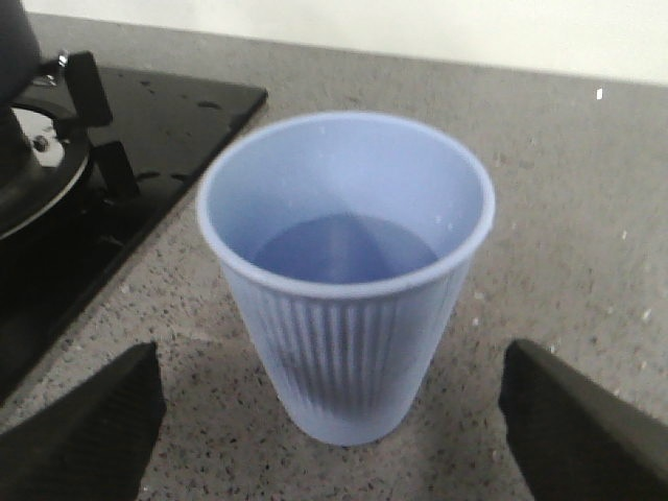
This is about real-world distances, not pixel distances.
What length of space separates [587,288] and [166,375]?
20.4 centimetres

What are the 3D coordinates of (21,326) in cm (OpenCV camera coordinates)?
(-14.5, 4.0, 23.6)

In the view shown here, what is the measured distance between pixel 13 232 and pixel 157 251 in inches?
3.16

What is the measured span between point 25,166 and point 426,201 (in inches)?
10.32

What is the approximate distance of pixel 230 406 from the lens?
0.210 meters

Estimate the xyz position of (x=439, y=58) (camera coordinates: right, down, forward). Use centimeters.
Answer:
(8.8, -15.7, 44.6)

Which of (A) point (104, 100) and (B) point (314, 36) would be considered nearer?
(A) point (104, 100)

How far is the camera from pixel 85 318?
0.802 ft

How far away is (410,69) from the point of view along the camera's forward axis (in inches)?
17.12

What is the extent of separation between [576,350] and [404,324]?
134 millimetres

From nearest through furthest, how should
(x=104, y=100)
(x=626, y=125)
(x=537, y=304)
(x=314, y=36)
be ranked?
1. (x=537, y=304)
2. (x=104, y=100)
3. (x=626, y=125)
4. (x=314, y=36)

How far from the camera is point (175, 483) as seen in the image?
0.616 ft

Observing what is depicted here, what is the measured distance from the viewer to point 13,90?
0.884 ft

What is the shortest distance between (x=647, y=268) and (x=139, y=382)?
0.856ft

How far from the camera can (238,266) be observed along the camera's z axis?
0.125 m

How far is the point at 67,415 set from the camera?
0.078 m

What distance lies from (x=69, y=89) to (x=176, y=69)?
0.132 m

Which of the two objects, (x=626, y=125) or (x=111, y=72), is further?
(x=111, y=72)

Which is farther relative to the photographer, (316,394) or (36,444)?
(316,394)

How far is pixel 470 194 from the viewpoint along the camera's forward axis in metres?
0.153

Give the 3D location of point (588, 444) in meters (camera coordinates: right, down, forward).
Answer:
(0.039, 0.032, 0.080)

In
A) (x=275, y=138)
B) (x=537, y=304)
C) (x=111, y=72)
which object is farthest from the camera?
(x=111, y=72)

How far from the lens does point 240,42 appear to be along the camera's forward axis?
0.477 meters
